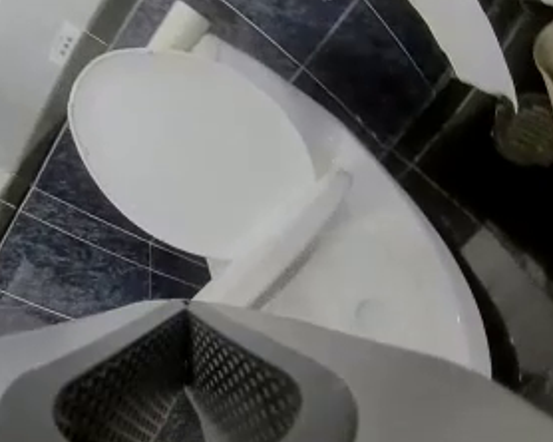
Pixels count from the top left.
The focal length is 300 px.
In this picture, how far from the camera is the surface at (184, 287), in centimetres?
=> About 91.1 cm
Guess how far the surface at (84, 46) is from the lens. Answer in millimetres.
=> About 474 mm
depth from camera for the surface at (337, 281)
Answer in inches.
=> About 23.9 in
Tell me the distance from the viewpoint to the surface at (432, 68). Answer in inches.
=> About 32.5 in
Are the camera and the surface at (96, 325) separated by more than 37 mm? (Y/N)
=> Y
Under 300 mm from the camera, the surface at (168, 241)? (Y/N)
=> N
